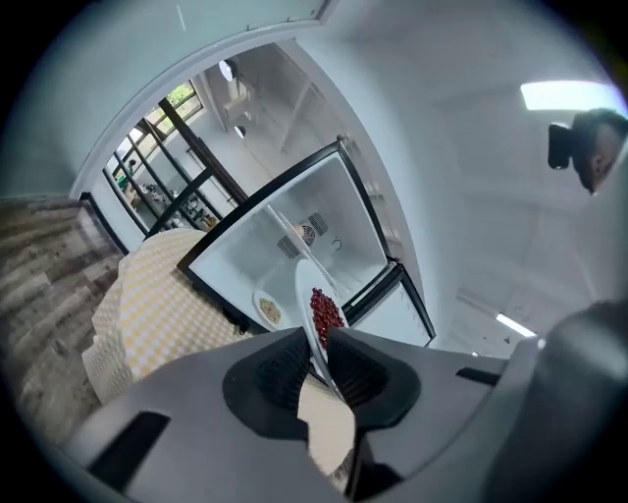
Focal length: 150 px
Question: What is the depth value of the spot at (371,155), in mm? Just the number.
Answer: 1266

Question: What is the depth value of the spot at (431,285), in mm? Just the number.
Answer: 2197

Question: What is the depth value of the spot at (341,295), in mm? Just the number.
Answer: 473

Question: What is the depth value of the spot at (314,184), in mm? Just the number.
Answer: 466

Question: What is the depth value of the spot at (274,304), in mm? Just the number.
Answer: 487

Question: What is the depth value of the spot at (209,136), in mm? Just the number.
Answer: 3492

